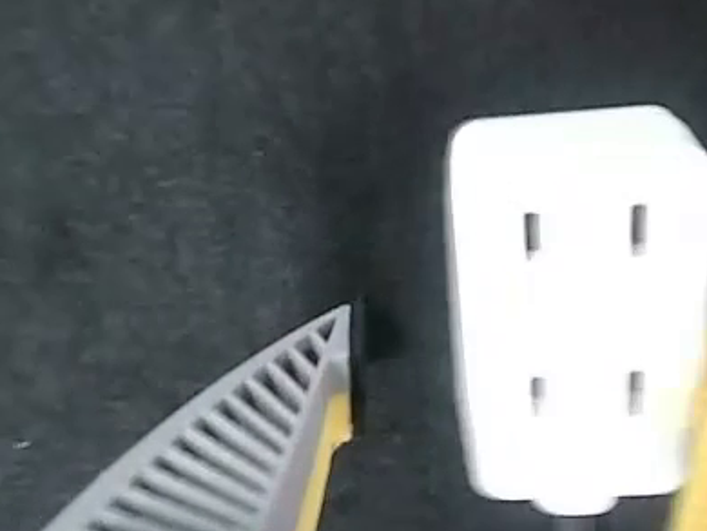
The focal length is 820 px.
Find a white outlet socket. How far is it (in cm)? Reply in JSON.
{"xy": [582, 212], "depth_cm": 8.8}
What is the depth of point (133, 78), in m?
0.108
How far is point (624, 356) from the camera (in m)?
0.095
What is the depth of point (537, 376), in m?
0.097
